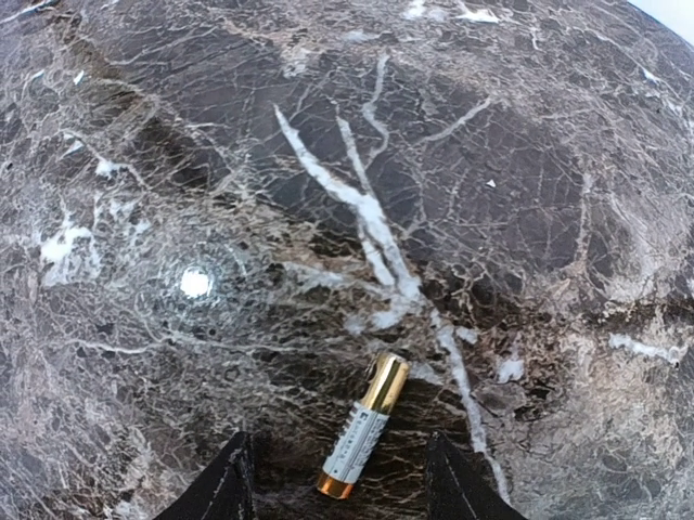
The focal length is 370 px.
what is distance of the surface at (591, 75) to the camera 12.3 centimetres
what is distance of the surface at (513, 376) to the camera 10.0 centimetres
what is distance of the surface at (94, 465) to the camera 9.6 centimetres
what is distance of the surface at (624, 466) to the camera 9.1 centimetres
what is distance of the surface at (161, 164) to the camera 11.7 centimetres
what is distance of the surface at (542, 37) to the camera 12.7 centimetres
